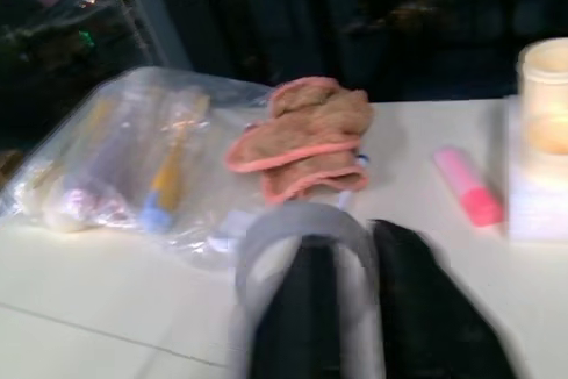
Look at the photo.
What is the depth value of the small pink marker at (x=467, y=185)? Use centimeters. Answer in a sentence.
Answer:
The distance between the camera and the small pink marker at (x=467, y=185) comes out to 42.0 cm.
Width of the small pink marker at (x=467, y=185) please. Use centimeters. Answer in a sentence.
Answer:
To fit around the small pink marker at (x=467, y=185), the fingers should spread 2.6 cm.
